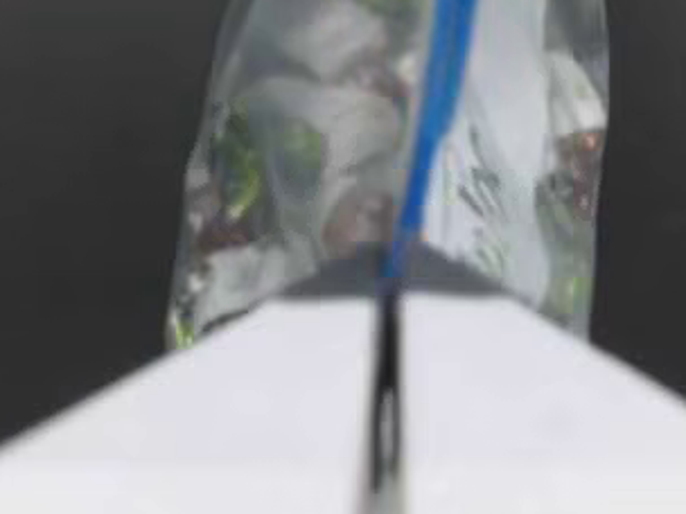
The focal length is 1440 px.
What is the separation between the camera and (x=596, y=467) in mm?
71

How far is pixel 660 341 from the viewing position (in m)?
0.316

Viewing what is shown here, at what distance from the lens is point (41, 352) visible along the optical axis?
0.288 metres

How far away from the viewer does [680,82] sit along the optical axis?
0.357 metres

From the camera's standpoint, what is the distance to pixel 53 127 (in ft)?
1.031

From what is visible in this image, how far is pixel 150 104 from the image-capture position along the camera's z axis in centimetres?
32.0

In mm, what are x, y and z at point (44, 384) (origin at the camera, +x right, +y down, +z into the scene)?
(-59, 25, 285)

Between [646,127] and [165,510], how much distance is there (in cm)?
29.4

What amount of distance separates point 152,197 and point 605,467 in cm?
24.5

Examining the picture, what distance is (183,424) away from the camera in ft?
0.249

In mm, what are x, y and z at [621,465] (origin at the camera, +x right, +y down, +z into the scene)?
(14, 10, 71)

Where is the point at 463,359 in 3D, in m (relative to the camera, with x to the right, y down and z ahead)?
(0.007, 0.006, 0.082)

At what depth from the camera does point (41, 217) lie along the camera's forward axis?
11.92 inches

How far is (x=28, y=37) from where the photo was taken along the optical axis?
1.068 feet
